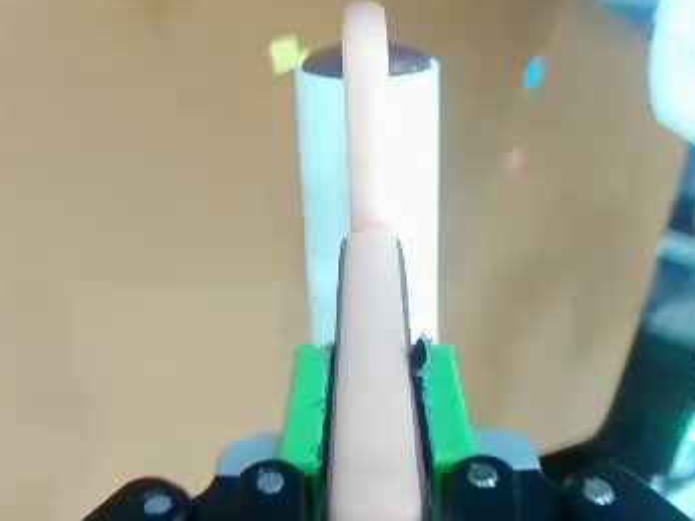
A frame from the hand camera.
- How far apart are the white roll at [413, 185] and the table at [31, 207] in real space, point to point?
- 308 mm
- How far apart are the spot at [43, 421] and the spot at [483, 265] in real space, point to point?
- 459 mm
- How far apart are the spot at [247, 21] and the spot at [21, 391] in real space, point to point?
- 287 mm
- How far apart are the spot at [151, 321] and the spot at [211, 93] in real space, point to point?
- 160 mm
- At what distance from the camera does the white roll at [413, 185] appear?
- 174 mm
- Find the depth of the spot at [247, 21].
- 465 mm
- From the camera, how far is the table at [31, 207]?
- 404 mm
